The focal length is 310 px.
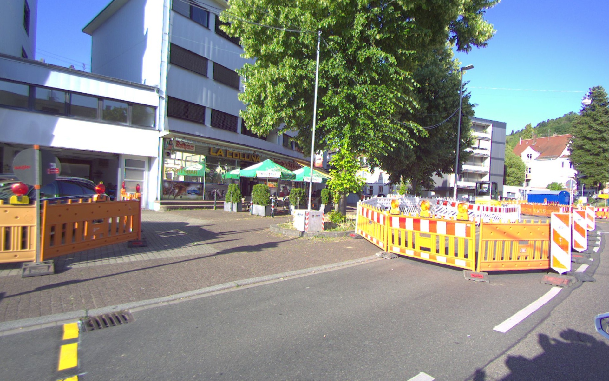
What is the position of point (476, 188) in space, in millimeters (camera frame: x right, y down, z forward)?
(10064, -250, 18507)

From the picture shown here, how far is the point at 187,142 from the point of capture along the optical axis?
16.1m

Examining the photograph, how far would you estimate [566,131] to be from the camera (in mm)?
67130

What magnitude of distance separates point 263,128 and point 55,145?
10020mm

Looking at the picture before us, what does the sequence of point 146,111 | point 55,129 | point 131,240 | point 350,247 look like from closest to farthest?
point 131,240
point 350,247
point 55,129
point 146,111

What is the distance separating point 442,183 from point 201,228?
49.5 m

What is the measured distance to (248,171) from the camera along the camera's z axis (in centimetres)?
1638

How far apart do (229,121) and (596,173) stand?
75.8m

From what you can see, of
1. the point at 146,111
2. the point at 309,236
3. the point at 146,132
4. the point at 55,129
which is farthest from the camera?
the point at 146,111

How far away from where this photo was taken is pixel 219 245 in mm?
7811

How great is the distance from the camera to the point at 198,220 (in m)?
12.2

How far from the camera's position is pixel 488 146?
180 ft

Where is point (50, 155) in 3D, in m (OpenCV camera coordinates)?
(-17.38, -2.44, 21.17)

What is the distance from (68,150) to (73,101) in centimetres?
355

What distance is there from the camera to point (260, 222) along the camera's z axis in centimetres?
1219

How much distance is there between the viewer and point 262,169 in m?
16.3

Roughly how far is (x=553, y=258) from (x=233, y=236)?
7872 millimetres

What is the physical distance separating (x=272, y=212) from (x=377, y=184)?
57999 mm

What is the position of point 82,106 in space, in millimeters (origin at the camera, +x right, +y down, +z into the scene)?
(-13335, -4920, 18602)

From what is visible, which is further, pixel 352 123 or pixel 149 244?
pixel 352 123

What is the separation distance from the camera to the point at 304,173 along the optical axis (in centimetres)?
2020

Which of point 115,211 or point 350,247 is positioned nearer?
point 115,211

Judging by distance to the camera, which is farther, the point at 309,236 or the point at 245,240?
the point at 309,236
